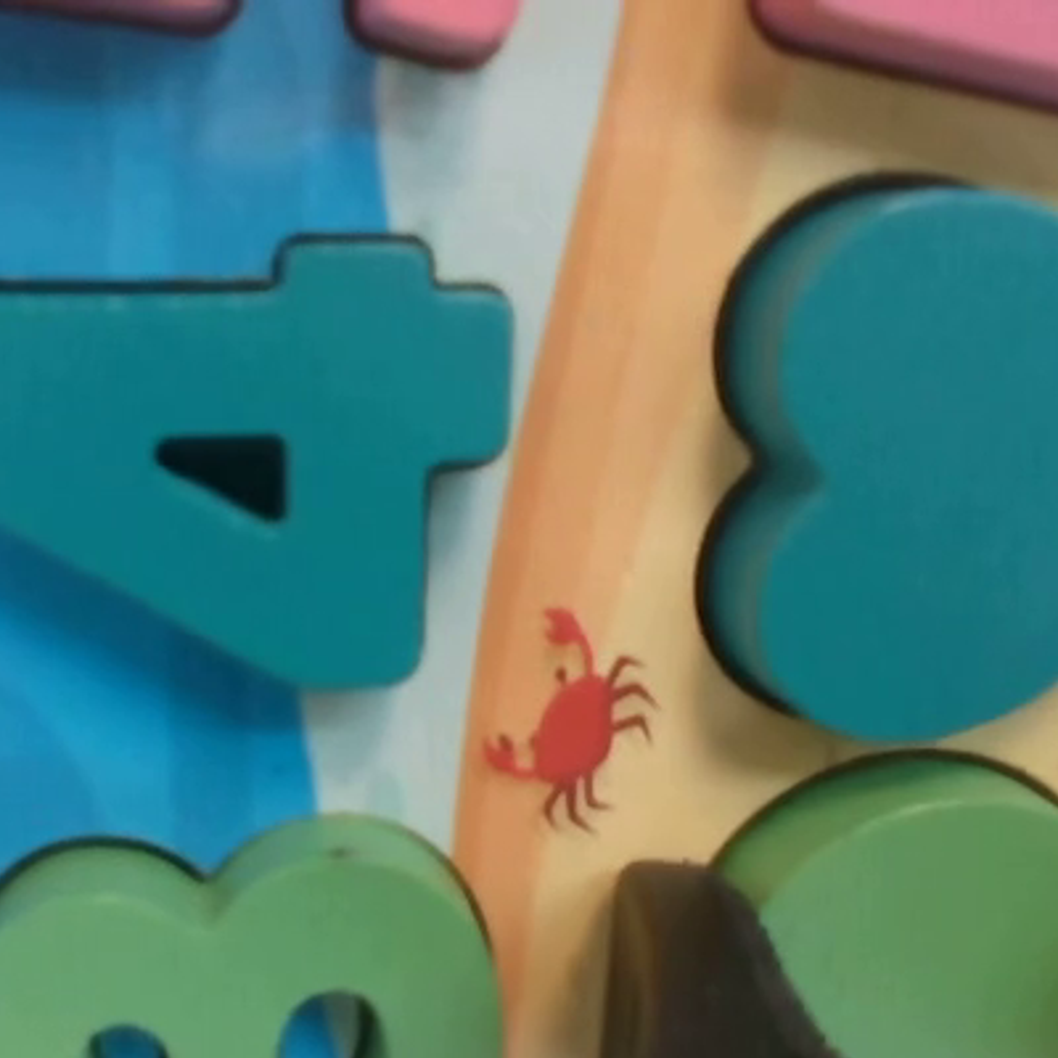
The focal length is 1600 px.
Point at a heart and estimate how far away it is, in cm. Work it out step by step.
Position in the image: (964, 453)
Opposite edges: (933, 739), (974, 188)
Apparent size = √((974 − 933)² + (739 − 188)²) = 553 px
True size ≈ 3.5 cm
Depth = focal length × true size ÷ apparent size = 1600 × 3.5 ÷ 553 = 10.1 cm
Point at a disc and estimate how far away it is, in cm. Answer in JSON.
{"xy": [953, 966], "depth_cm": 11.3}
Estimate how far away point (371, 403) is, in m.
0.098
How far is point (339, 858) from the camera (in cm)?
10.6
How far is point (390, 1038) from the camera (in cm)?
10.9
